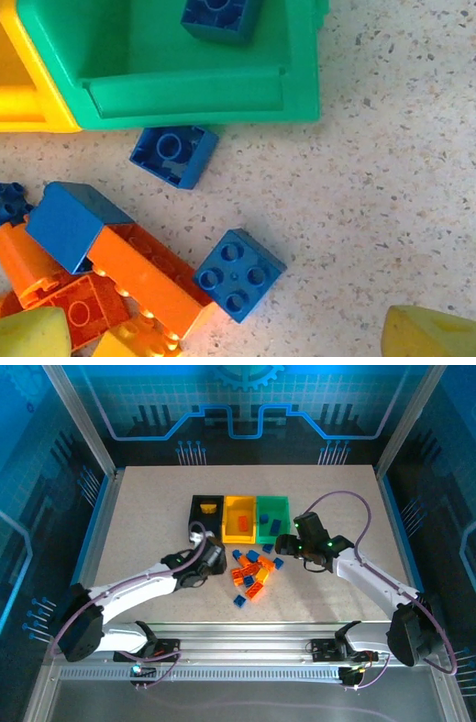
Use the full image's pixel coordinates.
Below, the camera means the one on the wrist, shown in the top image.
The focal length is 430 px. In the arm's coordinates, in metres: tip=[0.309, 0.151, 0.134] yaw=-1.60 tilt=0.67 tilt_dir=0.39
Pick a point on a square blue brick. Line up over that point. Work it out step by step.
Square blue brick: at (239, 276)
Spot straight below the gripper: (301, 274)
Gap right in the image ≈ -0.026 m
Gap up in the image ≈ 0.000 m
Image right, in the arm's axes = (cos(yaw), sin(yaw)) = (cos(-1.60), sin(-1.60)) = (-0.029, -1.000)
Image up, in the arm's axes = (-sin(yaw), cos(yaw)) = (1.000, -0.029)
Move = gap right · image right + gap up · image up = -0.026 · (-0.029, -1.000) + 0.000 · (1.000, -0.029) = (0.001, 0.026) m
Goal = tip + move = (0.309, 0.151) + (0.001, 0.026) = (0.310, 0.177) m
Distance to move = √(0.001² + 0.026²) = 0.026 m
Lined up already (within 0.02 m)? 0.026 ≥ 0.02, so no
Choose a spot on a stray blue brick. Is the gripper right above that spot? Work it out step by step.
Stray blue brick: at (174, 154)
Spot straight below the gripper: (301, 274)
Gap right in the image ≈ -0.060 m
Gap up in the image ≈ 0.060 m
Image right, in the arm's axes = (cos(yaw), sin(yaw)) = (cos(-1.60), sin(-1.60)) = (-0.029, -1.000)
Image up, in the arm's axes = (-sin(yaw), cos(yaw)) = (1.000, -0.029)
Move = gap right · image right + gap up · image up = -0.060 · (-0.029, -1.000) + 0.060 · (1.000, -0.029) = (0.062, 0.058) m
Goal = tip + move = (0.309, 0.151) + (0.062, 0.058) = (0.371, 0.209) m
Distance to move = √(0.062² + 0.058²) = 0.085 m
Lined up (within 0.02 m)? 0.085 ≥ 0.02, so no
